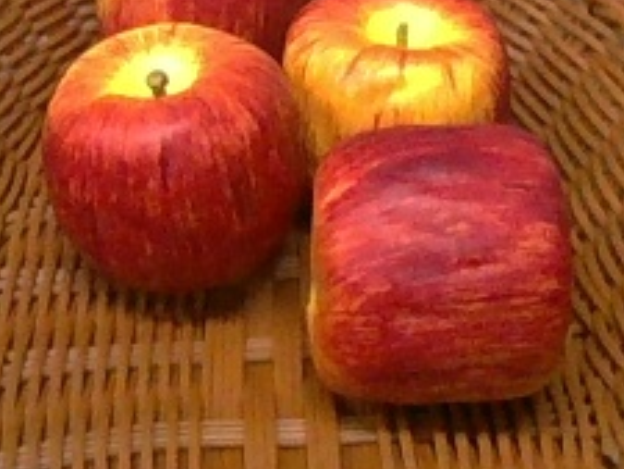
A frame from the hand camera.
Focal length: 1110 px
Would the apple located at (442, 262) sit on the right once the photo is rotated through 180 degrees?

no

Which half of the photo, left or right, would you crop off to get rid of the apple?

right

